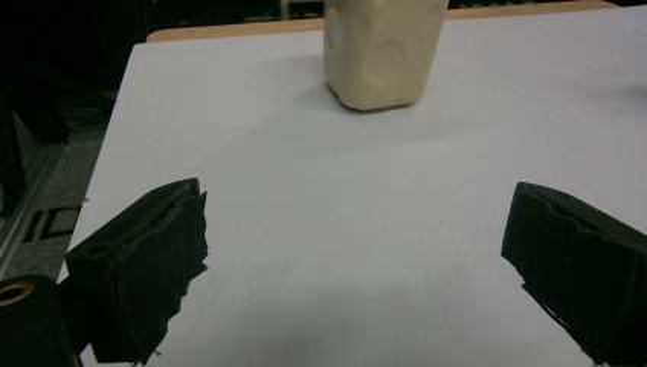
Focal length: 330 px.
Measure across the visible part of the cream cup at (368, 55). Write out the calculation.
Actual span ≈ 9.3 cm
Edge pixels: (324, 55), (434, 55)
Span in the image = 434 − 324 = 110 px
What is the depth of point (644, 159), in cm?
25.8
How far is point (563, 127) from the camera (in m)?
0.284
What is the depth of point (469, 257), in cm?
19.1
